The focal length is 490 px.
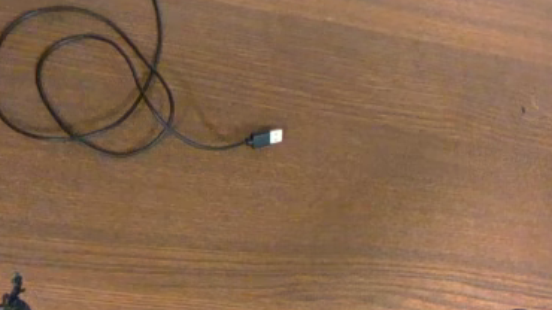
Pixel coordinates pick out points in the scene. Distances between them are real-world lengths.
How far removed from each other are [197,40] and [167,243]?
0.192m

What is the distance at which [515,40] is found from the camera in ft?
1.766

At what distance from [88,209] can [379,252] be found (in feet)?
0.824

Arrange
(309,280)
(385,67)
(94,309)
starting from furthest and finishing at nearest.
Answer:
(385,67), (309,280), (94,309)

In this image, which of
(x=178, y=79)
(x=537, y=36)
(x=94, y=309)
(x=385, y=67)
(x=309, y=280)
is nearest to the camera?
(x=94, y=309)

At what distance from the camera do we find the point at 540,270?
0.458 metres

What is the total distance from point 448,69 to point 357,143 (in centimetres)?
13.9

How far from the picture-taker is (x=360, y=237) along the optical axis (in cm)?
43.2

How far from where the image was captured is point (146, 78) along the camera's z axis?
0.437 m

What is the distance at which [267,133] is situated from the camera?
434 mm

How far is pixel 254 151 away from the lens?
437 millimetres

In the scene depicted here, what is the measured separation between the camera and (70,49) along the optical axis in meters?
0.431

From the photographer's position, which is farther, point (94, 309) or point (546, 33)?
point (546, 33)

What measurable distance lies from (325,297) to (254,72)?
21.5cm

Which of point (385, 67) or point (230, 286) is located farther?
point (385, 67)

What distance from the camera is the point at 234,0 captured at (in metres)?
0.480

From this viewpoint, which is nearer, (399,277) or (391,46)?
(399,277)

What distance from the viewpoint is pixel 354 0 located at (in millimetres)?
510

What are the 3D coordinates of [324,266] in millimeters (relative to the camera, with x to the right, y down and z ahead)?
(42, 96, 418)

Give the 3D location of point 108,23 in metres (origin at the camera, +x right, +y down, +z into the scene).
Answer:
(-0.154, -0.121, 0.445)

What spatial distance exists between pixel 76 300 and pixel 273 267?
157mm

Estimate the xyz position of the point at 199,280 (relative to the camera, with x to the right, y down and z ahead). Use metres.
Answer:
(-0.063, 0.103, 0.394)

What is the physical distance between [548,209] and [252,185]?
299 millimetres
